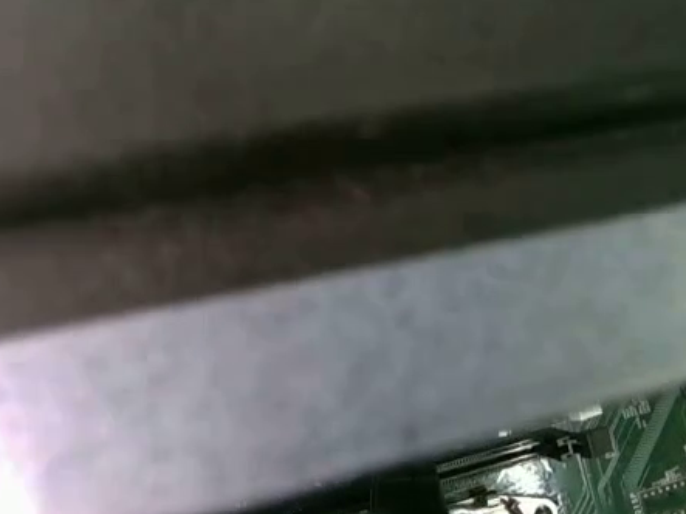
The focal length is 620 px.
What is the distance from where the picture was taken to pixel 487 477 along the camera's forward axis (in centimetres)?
16.7

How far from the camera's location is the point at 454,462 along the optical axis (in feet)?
0.546

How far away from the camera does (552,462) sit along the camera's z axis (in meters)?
0.171

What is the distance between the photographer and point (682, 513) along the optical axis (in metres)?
0.175

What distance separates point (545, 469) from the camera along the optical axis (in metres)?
0.171

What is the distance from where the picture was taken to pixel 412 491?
0.419 ft

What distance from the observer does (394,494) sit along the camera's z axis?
126 millimetres

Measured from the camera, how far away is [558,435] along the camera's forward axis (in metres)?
0.160
